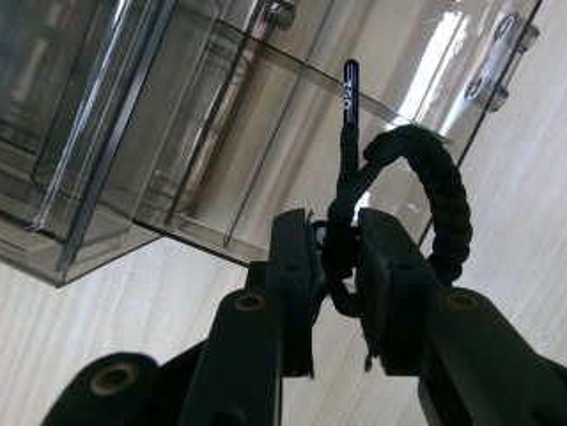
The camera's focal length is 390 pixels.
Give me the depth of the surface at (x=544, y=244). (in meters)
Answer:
0.190 m
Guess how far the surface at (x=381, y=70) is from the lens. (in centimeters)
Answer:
18.5 cm
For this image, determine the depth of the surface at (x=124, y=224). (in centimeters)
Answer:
11.9 cm
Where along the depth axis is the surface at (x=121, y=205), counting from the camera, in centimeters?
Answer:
11.0 cm
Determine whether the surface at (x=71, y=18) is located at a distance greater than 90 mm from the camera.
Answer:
Yes
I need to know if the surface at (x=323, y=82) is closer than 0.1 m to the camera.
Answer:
No
